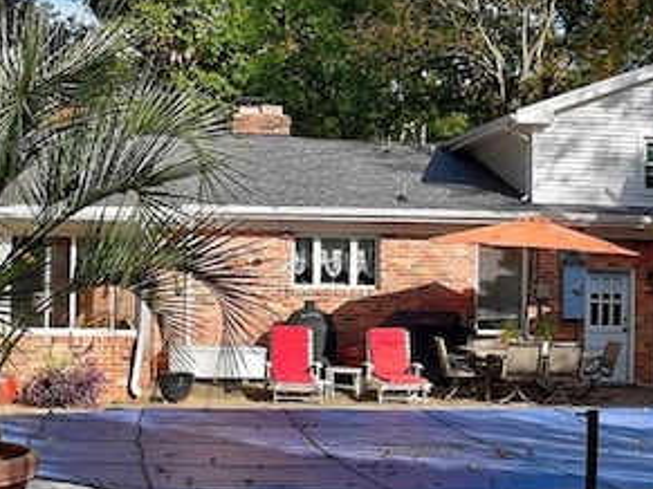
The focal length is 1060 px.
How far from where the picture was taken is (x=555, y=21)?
3180 cm

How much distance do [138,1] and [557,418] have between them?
16.2 metres

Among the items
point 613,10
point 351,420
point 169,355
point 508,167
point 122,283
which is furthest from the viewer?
point 613,10

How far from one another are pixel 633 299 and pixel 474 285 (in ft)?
9.08

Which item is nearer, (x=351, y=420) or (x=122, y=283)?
(x=122, y=283)

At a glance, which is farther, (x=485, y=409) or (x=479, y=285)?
(x=479, y=285)

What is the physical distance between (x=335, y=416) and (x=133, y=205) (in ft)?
24.5

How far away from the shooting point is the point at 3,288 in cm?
583

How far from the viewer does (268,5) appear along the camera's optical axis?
102ft

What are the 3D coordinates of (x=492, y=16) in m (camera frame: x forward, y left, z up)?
(31.58, -4.89, 6.73)

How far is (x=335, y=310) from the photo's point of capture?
17091 millimetres

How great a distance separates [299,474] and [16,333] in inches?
160

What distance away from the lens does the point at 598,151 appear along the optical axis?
18513mm

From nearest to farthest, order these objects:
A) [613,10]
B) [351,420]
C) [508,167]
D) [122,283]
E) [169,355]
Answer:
[122,283]
[351,420]
[169,355]
[508,167]
[613,10]

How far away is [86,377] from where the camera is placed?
46.2ft

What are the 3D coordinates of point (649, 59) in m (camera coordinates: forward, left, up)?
(29.09, -8.72, 5.01)

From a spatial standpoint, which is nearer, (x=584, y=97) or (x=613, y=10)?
(x=584, y=97)

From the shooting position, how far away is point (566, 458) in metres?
10.8

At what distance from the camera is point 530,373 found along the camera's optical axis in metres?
15.3

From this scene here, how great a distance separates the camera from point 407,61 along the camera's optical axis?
32450 mm

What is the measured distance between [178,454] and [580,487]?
3777 millimetres

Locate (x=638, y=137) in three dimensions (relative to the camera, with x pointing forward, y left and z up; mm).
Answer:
(18681, -5402, 1852)

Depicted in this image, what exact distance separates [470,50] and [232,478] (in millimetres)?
24069
